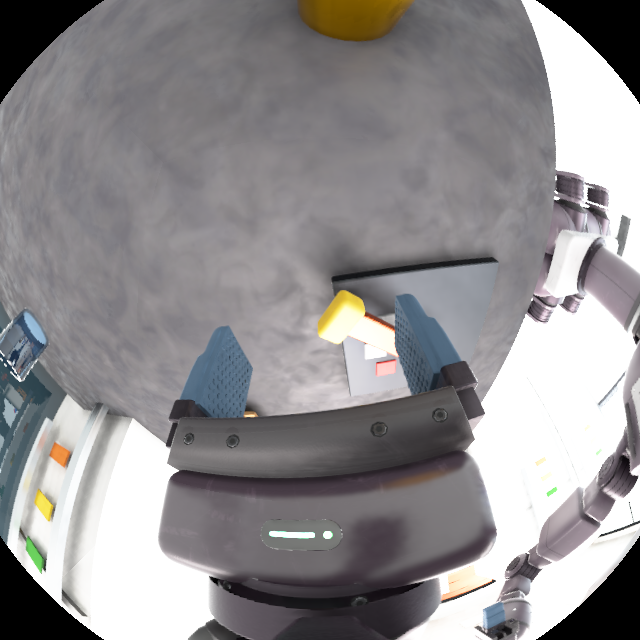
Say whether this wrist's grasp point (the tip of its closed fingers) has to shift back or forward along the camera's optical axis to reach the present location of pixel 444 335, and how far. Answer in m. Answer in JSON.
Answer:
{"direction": "back", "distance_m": 0.045}

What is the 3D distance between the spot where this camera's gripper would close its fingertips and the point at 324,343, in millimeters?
104

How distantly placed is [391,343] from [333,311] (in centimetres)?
6.0

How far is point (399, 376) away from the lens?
0.834 feet

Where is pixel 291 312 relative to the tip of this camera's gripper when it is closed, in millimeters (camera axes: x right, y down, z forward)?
(-23, -16, 78)

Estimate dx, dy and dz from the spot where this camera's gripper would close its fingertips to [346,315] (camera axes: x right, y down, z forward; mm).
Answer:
(20, -12, 22)

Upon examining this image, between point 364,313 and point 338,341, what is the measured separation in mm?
29

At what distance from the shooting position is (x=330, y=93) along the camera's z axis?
101mm

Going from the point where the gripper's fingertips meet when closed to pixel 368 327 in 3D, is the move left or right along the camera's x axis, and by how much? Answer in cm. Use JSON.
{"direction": "right", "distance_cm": 3.8}

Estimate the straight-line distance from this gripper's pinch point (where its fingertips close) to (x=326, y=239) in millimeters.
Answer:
80

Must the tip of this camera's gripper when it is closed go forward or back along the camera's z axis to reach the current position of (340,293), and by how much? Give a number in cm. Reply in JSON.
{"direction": "forward", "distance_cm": 2.6}

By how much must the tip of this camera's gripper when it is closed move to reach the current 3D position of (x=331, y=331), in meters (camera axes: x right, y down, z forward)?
(0.011, -0.001, 0.030)

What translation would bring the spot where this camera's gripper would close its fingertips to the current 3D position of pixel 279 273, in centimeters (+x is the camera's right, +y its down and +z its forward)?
(-3.0, -4.7, 5.4)

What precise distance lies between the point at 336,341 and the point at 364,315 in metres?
0.027

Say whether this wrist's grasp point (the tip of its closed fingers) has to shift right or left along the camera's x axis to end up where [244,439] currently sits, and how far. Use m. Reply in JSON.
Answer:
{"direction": "left", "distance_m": 0.020}

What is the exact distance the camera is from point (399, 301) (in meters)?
0.110

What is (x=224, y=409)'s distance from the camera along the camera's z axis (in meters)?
0.099

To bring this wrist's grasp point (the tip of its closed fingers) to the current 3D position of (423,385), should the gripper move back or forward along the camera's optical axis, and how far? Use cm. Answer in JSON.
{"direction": "back", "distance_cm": 4.3}

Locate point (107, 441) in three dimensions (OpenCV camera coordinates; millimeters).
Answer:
(-474, 271, 312)

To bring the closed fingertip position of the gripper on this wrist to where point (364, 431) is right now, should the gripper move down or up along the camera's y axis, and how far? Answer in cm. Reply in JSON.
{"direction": "down", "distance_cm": 2.1}
